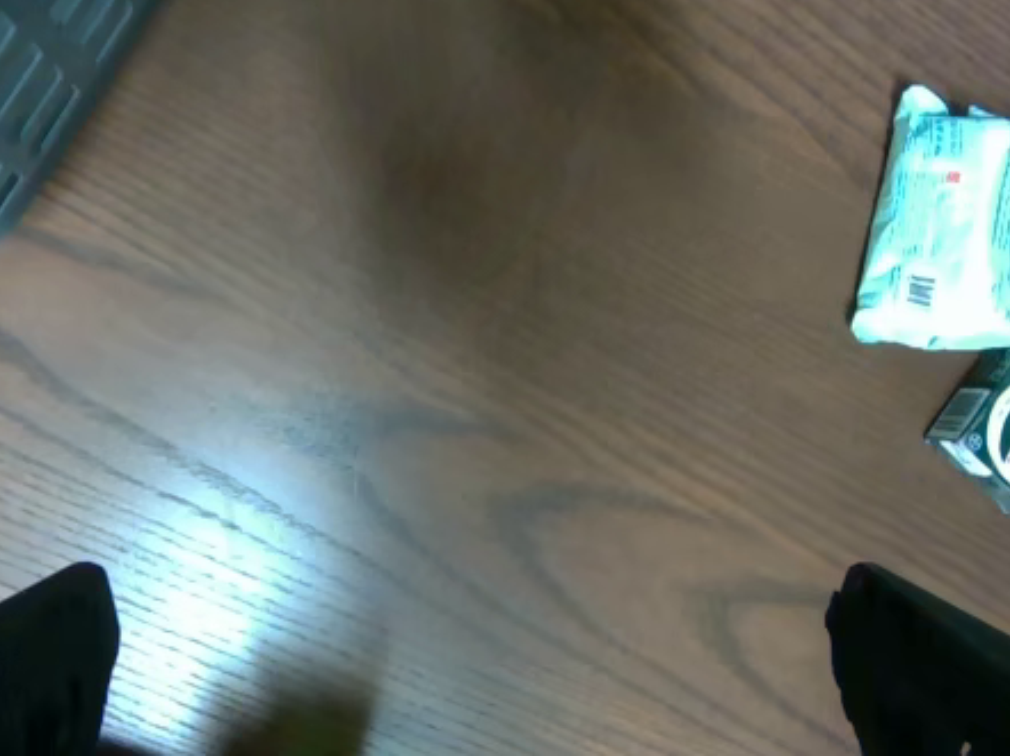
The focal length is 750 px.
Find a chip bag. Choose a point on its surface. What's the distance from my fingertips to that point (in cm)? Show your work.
Where the fingertips would meet: pixel (460, 609), depth ≈ 9.5 cm
Chip bag: pixel (942, 300), depth ≈ 34.4 cm
Ahead = object depth - fingertip depth = 34.4 - 9.5 = 24.9 cm
Right of the fingertips ≈ 22.2 cm
Down from the fingertips ≈ -5.5 cm
Straight-line distance = sqrt(ahead^2 + right^2 + down^2) = sqrt(24.9^2 + 22.2^2 + (-5.5)^2) = 33.8 cm
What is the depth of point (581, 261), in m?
0.345
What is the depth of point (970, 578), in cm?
38.0
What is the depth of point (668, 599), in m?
0.355
